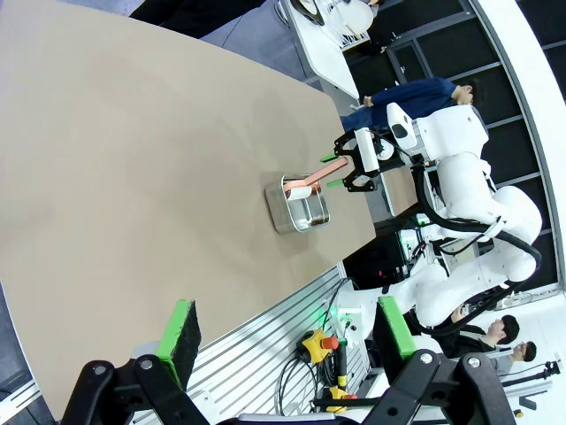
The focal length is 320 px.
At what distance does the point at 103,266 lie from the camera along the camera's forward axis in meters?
0.361

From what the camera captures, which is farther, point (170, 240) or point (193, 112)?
point (193, 112)

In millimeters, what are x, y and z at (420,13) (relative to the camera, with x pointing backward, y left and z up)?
(-3900, -2119, 3113)

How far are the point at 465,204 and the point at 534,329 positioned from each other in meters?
3.980

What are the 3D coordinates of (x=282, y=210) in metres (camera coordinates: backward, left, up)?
(-0.659, -0.001, 0.015)

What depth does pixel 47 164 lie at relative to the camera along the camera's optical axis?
1.059 feet

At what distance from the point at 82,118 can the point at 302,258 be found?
21.33 inches

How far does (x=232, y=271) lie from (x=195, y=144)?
0.768 feet

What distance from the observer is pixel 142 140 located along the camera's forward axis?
459 mm

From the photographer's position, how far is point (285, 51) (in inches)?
119.84

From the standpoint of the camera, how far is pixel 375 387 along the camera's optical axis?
3.708 ft

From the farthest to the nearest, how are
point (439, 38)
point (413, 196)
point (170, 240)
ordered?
point (439, 38)
point (413, 196)
point (170, 240)

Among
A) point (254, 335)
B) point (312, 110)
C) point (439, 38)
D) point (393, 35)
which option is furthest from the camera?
point (393, 35)

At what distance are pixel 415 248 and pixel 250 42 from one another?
2123 mm

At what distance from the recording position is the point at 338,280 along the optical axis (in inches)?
47.03

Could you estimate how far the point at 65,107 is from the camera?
35.3cm

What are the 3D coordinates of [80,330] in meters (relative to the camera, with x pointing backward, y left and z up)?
(-0.312, 0.239, -0.133)

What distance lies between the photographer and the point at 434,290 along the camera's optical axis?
88.4 centimetres

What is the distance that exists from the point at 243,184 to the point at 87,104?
33.8cm

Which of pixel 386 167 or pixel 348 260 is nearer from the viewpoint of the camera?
pixel 386 167

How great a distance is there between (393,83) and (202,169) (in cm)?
491.0

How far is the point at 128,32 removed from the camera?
468mm

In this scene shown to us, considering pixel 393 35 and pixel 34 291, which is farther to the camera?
pixel 393 35
